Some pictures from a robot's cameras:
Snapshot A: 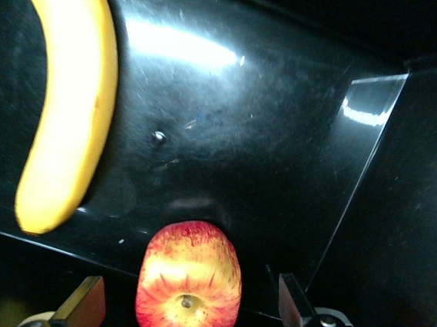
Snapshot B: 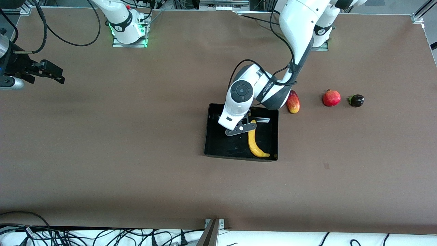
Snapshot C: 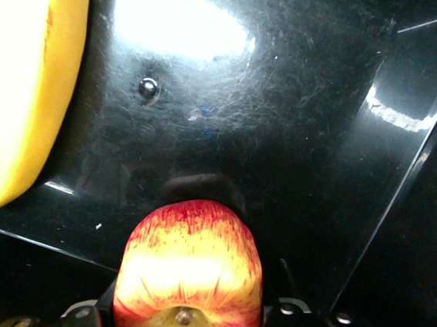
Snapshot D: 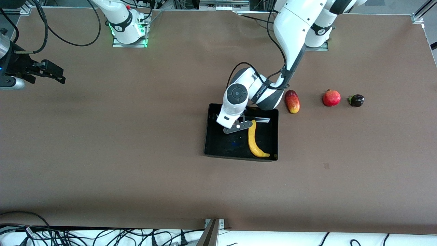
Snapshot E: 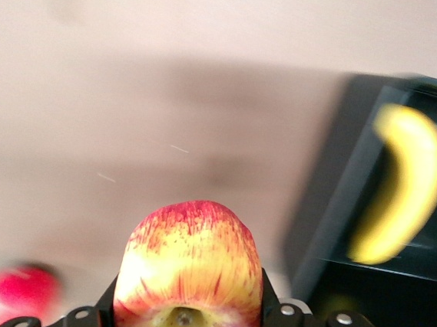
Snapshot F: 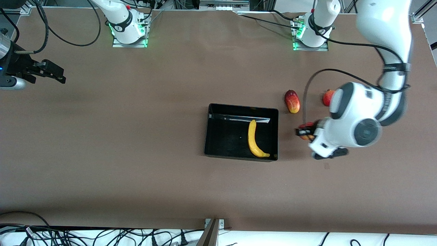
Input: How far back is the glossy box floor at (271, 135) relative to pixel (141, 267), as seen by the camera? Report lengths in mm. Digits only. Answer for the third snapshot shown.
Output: 50
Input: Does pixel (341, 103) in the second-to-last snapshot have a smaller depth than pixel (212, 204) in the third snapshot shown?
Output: No
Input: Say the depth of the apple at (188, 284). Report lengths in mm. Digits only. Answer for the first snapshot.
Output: 165
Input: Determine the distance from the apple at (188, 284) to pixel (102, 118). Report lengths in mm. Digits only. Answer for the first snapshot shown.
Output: 111
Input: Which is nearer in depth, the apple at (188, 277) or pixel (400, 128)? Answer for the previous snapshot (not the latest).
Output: apple at (188, 277)
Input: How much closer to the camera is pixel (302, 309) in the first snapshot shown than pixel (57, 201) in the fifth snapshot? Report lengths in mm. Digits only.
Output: 220
